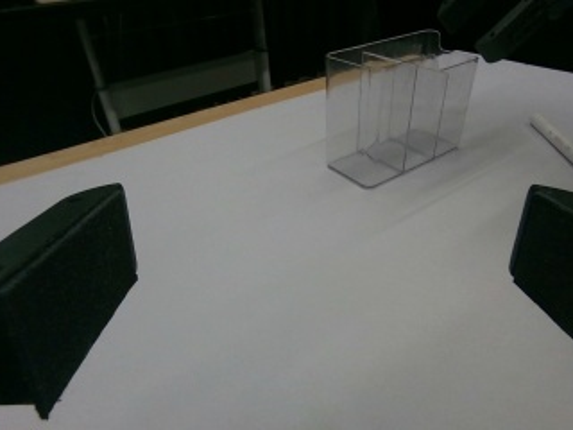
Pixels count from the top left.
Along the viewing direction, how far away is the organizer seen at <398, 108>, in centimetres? 31.1
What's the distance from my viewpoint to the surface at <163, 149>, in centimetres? 44.3
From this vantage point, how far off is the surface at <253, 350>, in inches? 8.6
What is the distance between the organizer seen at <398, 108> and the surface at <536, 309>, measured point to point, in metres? 0.175
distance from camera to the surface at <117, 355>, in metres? 0.222
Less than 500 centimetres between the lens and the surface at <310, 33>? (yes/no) Yes
